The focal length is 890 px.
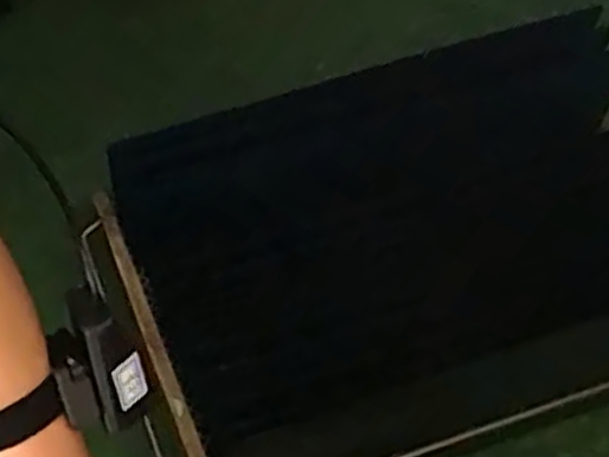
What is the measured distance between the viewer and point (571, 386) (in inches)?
38.49

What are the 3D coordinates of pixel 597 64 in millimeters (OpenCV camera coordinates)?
(340, -191, 1105)

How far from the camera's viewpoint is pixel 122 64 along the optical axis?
160.0cm

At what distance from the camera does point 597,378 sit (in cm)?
98.7

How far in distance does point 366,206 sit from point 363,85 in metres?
0.135

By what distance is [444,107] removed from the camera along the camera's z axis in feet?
3.186

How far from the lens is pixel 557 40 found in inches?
43.69

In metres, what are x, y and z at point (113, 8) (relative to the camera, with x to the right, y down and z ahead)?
(-0.342, -0.391, 1.579)

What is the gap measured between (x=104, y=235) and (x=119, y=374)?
64.1 cm

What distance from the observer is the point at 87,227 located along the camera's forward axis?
1.039m

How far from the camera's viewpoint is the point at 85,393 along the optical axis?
15.54 inches

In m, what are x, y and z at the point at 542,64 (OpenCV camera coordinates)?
(0.280, -0.194, 1.116)

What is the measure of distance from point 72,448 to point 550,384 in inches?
26.42

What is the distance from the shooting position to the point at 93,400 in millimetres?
397

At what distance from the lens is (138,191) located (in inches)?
39.53

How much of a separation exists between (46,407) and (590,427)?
3.211 ft
